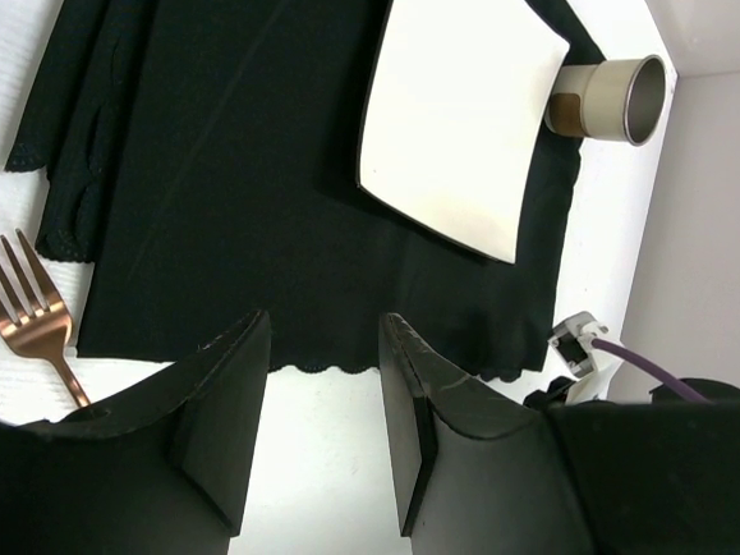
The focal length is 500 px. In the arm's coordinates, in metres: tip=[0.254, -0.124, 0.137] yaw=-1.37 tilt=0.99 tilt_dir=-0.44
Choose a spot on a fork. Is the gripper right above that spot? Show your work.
Fork: at (37, 331)
Going straight down, the gripper lands at: (158, 259)
Gap right in the picture ≈ -0.053 m
Gap up in the picture ≈ -0.026 m
Picture right, in the arm's axes = (cos(yaw), sin(yaw)) = (cos(-1.37), sin(-1.37)) = (0.199, -0.980)
Picture up, in the arm's axes = (-sin(yaw), cos(yaw)) = (0.980, 0.199)
Move = gap right · picture right + gap up · picture up = -0.053 · (0.199, -0.980) + (-0.026) · (0.980, 0.199) = (-0.036, 0.047) m
New position = tip + move = (0.254, -0.124) + (-0.036, 0.047) = (0.218, -0.077) m
Length of the move = √((-0.036)² + 0.047²) = 0.059 m
Lined up (within 0.02 m)? 0.059 ≥ 0.02, so no
